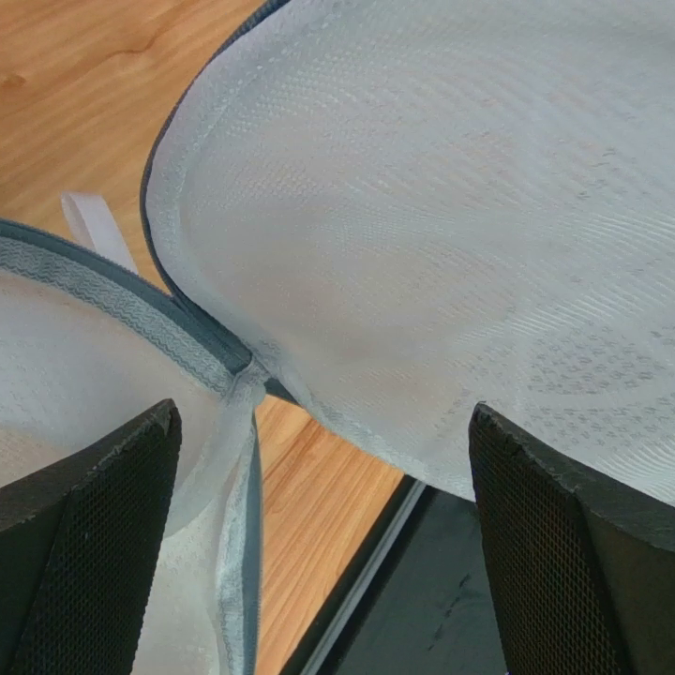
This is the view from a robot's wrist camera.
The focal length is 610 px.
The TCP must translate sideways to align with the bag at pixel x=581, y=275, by 5.7 centimetres right.
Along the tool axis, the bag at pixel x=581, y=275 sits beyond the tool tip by 1.6 centimetres.
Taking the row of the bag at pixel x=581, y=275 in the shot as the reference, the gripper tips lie below it.
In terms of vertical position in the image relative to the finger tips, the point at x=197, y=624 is further down.
